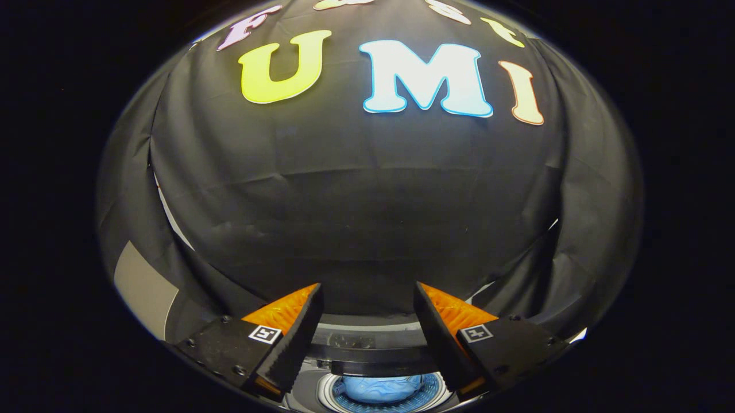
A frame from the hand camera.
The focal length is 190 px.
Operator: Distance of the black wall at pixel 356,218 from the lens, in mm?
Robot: The depth is 616 mm.
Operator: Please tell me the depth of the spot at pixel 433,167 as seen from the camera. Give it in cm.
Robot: 53.7 cm.
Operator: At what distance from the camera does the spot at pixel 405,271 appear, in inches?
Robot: Somewhere near 26.8 in.
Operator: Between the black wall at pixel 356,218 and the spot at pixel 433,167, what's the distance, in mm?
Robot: Close to 312 mm.
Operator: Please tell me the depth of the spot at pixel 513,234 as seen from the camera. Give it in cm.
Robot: About 64.7 cm from the camera.
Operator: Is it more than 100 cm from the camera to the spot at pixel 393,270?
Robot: No.
